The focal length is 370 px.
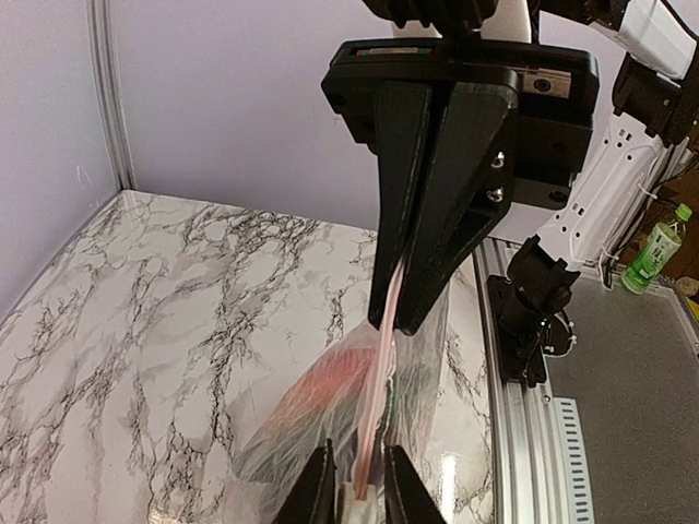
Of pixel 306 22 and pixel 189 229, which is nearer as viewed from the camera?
pixel 306 22

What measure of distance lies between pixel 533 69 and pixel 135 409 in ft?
1.499

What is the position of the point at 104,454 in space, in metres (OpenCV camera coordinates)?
(-0.273, 0.201, 0.301)

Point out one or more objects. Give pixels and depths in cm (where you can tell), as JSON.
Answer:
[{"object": "green bottle", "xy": [655, 246], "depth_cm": 54.5}, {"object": "pink zipper", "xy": [381, 383]}]

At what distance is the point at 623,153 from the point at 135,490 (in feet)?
2.053

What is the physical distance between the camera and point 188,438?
1.112 ft

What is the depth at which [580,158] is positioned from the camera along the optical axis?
11.7cm

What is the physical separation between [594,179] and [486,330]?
26.1 cm

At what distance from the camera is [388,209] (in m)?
0.107

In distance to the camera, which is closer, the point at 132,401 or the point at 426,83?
the point at 426,83

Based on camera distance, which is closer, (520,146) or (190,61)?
(520,146)

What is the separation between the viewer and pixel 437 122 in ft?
0.349

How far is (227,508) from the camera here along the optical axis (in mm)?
294

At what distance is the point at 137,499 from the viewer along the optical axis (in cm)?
27.7

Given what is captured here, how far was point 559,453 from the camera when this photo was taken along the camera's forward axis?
36.9 cm

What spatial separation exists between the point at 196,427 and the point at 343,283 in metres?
0.289

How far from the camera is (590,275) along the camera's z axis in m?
0.637

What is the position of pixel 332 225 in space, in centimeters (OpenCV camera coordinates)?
(-4.1, -7.7, 64.2)
